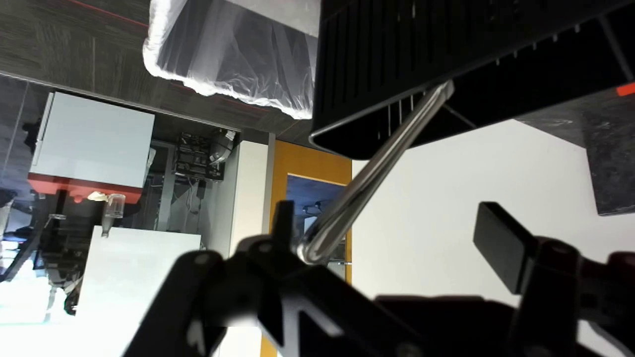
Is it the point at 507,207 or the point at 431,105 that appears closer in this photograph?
the point at 431,105

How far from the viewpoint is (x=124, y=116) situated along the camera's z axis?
2.37 metres

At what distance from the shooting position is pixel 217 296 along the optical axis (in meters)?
0.11

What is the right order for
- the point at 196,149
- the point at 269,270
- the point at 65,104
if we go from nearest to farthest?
the point at 269,270, the point at 65,104, the point at 196,149

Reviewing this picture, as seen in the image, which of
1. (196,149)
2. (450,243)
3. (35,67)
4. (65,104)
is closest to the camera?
(450,243)

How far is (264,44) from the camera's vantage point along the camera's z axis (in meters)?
0.77

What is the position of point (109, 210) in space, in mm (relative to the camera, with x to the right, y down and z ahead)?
(-1352, 201, 2343)

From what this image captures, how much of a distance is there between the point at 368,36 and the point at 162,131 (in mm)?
2868

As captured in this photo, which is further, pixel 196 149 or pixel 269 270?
pixel 196 149

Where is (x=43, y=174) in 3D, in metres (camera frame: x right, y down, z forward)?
(-1.581, -0.026, 2.086)

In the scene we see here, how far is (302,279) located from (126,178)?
251.3 cm

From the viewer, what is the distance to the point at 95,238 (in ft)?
8.27

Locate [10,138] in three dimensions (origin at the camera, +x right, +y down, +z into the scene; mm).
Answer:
(-2568, -338, 3025)

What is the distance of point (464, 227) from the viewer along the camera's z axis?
2.375ft

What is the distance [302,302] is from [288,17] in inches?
10.42

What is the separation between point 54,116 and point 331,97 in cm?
254.2

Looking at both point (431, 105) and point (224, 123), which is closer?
point (431, 105)

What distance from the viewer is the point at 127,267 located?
2575 mm

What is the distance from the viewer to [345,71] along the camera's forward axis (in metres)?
0.23

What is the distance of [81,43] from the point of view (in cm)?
181.8

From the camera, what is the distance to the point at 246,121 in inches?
103.35

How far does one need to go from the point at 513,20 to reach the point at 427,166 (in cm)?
69.8

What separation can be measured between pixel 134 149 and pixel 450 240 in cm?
220.0
